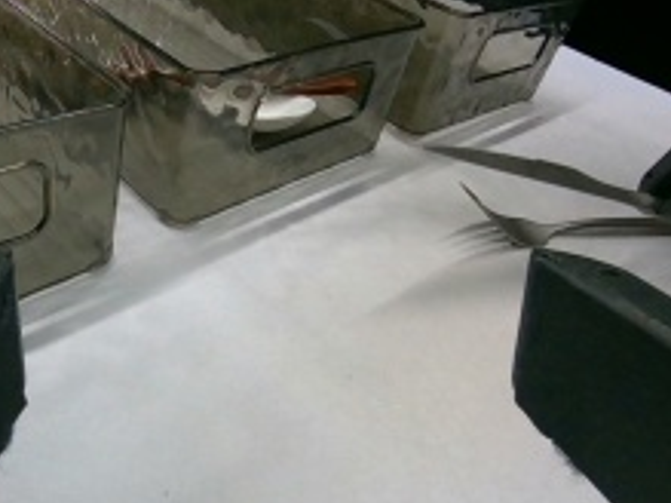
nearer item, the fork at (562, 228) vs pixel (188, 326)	Pixel (188, 326).
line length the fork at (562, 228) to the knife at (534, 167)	61 millimeters.
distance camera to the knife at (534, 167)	424 millimeters.
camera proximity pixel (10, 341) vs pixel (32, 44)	Pixel (10, 341).
